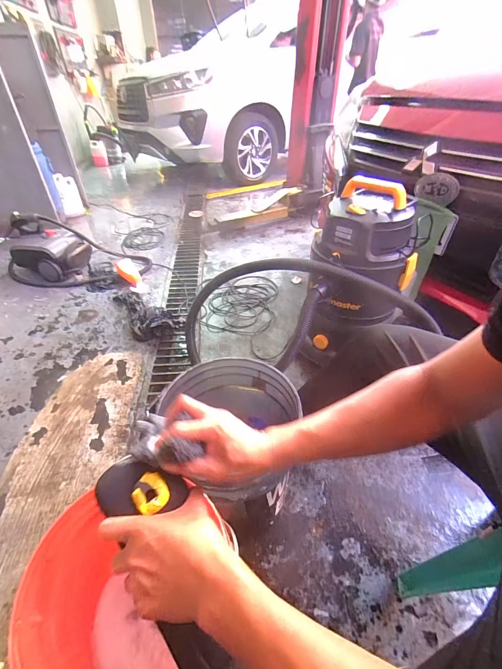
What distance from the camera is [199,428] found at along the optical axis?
35.7 cm

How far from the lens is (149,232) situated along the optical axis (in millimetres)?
2498

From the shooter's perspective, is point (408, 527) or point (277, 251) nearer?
point (408, 527)

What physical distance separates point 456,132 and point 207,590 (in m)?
1.97

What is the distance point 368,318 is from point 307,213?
1808mm

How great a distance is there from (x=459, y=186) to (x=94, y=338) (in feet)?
5.10

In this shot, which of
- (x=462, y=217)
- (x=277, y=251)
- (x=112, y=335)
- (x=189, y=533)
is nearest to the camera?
(x=189, y=533)

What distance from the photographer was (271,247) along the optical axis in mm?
2287

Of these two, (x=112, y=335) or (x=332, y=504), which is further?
(x=112, y=335)

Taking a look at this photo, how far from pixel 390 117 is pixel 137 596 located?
1948 millimetres

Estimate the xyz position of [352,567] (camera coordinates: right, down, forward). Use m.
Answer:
(0.245, 0.568, 0.739)

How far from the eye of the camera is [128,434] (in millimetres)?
1032

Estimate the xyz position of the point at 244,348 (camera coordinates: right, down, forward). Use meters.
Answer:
(-0.032, 0.064, 1.393)

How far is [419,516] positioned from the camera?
824mm

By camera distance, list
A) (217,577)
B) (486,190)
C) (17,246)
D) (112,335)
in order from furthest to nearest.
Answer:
(17,246) > (112,335) > (486,190) > (217,577)

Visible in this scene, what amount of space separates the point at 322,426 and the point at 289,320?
1168 mm

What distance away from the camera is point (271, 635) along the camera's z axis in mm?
231

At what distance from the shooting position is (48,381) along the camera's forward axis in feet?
3.97

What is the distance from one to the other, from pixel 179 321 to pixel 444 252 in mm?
1156

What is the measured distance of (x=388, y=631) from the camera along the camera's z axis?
2.135ft

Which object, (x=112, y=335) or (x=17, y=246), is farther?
(x=17, y=246)

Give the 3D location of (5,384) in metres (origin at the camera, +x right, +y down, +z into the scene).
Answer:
(-0.988, 0.200, 1.192)

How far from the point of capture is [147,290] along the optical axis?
1.78m
